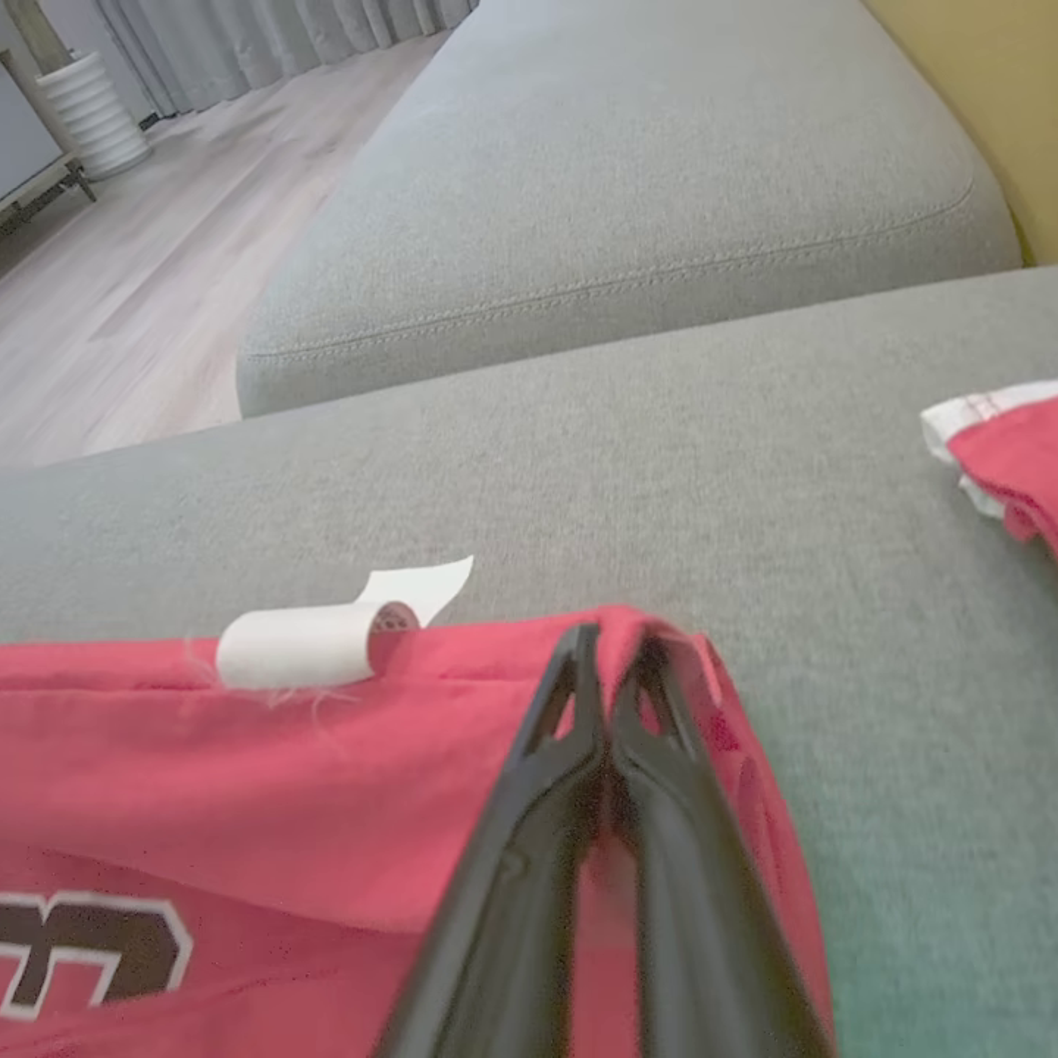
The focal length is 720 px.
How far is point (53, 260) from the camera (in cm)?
211.6
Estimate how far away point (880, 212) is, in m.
0.424
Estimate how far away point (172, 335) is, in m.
1.470
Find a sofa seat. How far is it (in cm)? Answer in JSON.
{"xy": [647, 166], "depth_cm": 48.7}
